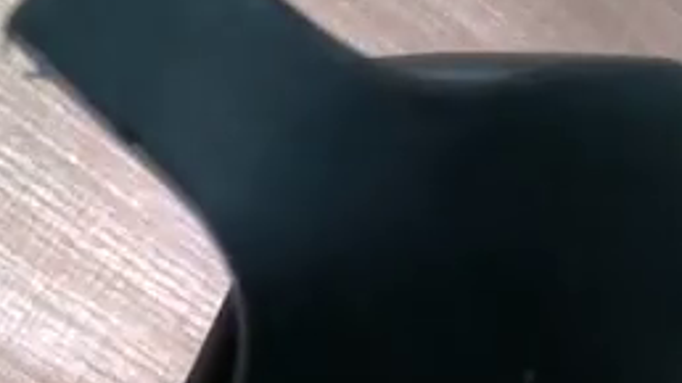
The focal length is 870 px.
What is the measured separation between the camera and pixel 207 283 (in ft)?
0.695

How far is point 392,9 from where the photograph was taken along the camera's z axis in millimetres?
244

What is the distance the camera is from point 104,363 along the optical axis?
0.201 metres

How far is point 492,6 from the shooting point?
0.254m

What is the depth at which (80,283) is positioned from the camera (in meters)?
0.203

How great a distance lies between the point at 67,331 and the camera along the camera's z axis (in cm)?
20.0

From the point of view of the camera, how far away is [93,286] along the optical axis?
0.670ft
